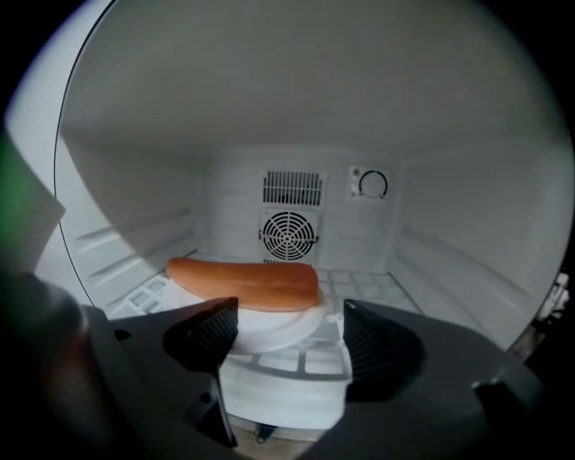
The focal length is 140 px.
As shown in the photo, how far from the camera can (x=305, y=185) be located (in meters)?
0.197

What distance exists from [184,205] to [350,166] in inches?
11.10

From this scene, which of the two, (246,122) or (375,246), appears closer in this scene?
(246,122)

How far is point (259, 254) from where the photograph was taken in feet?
0.744

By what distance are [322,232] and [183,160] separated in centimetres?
26.7

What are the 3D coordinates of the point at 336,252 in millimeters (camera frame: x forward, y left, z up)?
(215, -79, -34)

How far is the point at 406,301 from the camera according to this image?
0.459ft

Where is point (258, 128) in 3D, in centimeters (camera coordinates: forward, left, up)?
(15.2, 4.0, 13.5)

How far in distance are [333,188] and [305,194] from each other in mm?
43

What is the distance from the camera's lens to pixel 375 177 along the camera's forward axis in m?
0.183

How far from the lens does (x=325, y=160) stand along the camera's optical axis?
7.31 inches

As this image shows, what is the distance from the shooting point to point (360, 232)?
0.670ft

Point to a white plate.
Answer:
(280,328)

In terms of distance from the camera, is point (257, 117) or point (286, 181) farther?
point (286, 181)

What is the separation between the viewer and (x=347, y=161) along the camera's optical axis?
0.183 meters

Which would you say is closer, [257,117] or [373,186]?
[257,117]

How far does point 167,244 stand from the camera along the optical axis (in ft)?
0.572

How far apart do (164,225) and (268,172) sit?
0.184m
